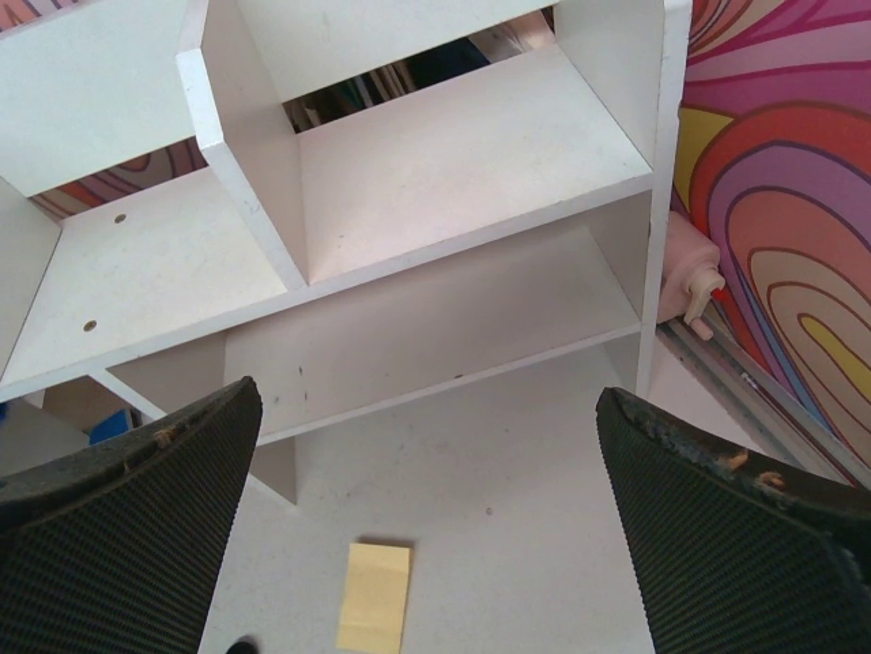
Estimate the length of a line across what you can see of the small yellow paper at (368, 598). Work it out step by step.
Real span ≈ 4.9 cm
Opposite edges: (345, 595), (404, 603)
Apparent span = √((404 − 345)² + (603 − 595)²) = 60 px
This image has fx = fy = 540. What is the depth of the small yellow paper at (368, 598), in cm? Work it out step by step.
Depth = focal length × real span ÷ apparent span = 540 × 4.9 ÷ 60 = 44.1 cm
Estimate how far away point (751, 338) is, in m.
0.492
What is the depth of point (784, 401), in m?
0.477
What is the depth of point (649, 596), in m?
0.115
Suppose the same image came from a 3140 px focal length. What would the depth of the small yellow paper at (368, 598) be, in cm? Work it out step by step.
Depth = focal length × real span ÷ apparent span = 3140 × 4.9 ÷ 60 = 256.4 cm
